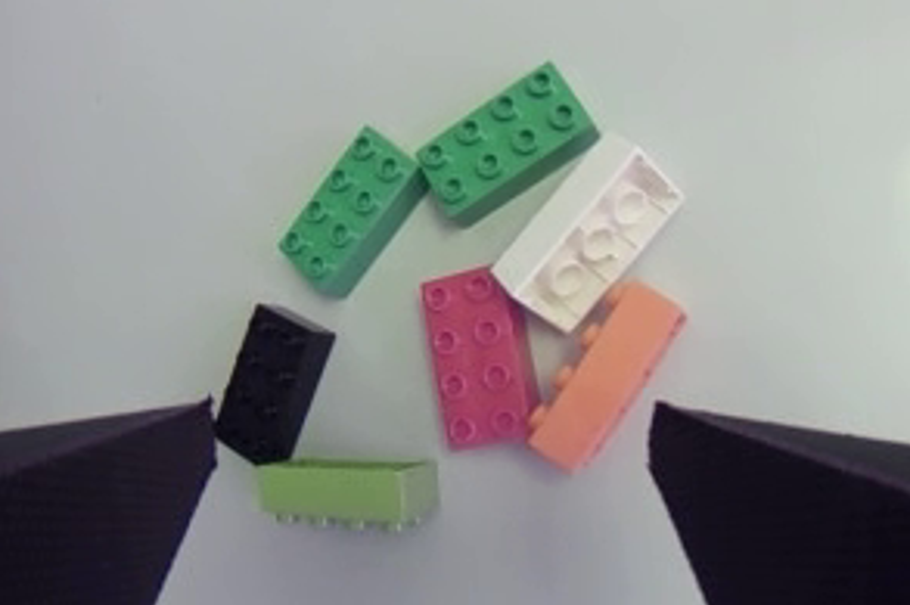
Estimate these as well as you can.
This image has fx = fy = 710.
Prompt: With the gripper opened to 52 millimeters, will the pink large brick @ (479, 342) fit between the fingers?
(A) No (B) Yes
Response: B

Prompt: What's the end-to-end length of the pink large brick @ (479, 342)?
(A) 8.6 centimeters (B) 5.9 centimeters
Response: B

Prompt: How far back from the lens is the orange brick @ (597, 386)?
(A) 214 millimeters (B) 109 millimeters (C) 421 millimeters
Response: A

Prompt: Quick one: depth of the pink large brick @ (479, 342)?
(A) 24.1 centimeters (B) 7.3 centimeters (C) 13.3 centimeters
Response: A

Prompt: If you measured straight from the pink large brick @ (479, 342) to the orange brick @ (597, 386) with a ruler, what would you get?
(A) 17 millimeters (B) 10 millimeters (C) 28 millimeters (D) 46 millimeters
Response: D

